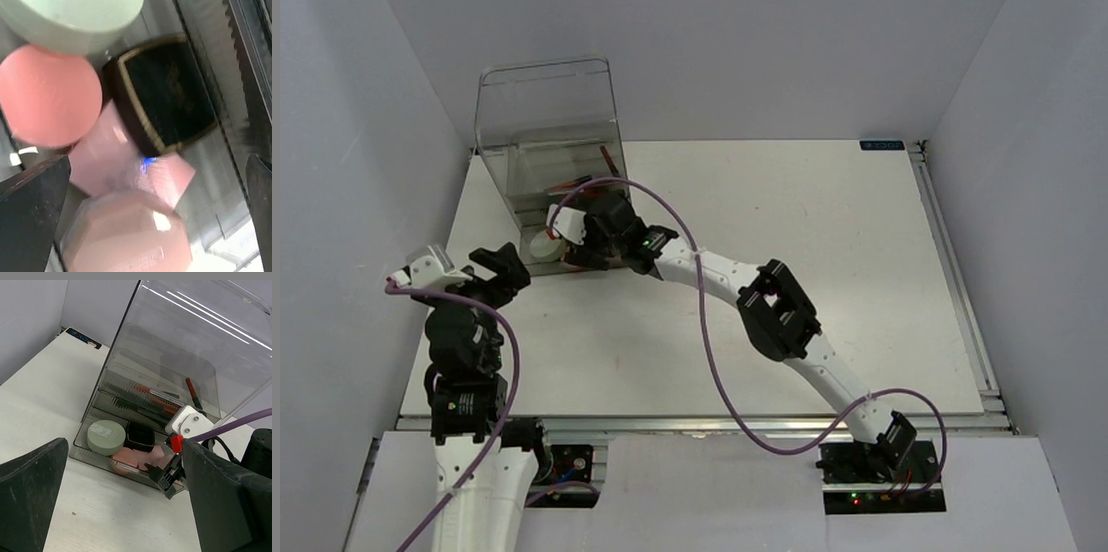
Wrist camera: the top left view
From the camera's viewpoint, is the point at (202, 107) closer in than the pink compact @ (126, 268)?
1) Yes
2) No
2) No
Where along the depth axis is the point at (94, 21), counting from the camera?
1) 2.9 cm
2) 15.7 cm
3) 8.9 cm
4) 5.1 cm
2) 15.7 cm
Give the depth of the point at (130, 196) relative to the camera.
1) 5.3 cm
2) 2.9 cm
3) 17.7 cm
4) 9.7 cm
3) 17.7 cm
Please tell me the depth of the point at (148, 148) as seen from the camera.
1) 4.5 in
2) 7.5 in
2) 7.5 in
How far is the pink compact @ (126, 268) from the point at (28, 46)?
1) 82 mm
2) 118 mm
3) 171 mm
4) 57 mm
2) 118 mm
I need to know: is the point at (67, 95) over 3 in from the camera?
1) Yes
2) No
1) Yes
